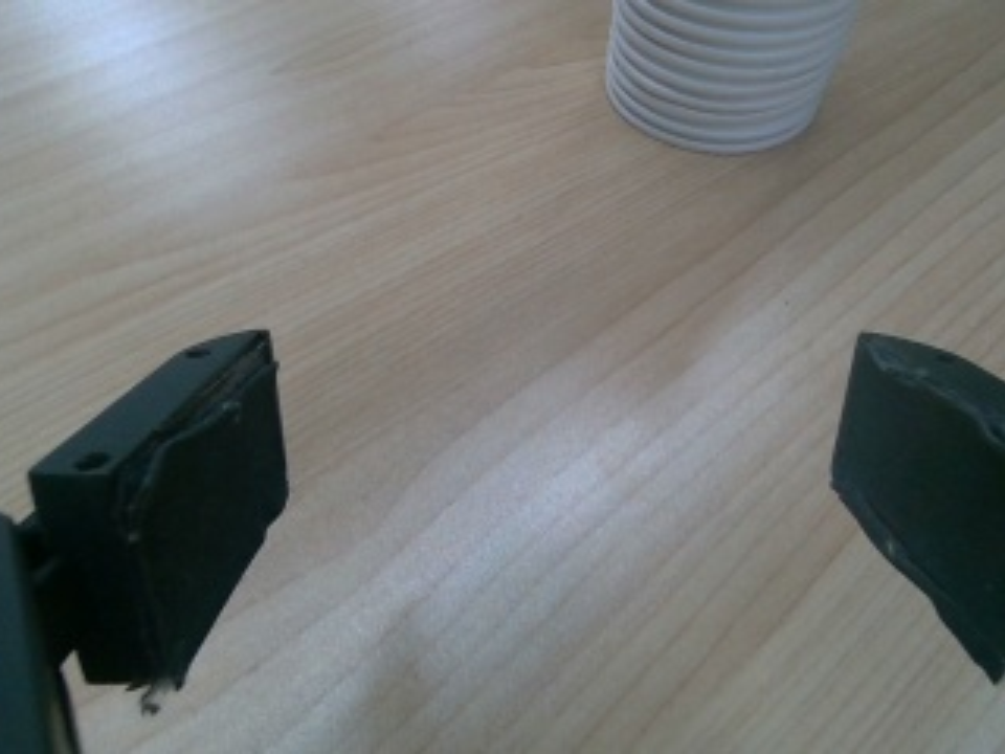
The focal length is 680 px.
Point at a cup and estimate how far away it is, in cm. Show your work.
Position in the image: (720, 64)
Edges: (607, 76), (830, 76)
Apparent span = 830 − 607 = 223 px
Real span ≈ 6.8 cm
Depth = focal length × real span ÷ apparent span = 680 × 6.8 ÷ 223 = 20.7 cm
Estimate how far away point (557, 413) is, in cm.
16.4
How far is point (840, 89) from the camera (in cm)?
23.5
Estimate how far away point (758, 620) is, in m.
0.137
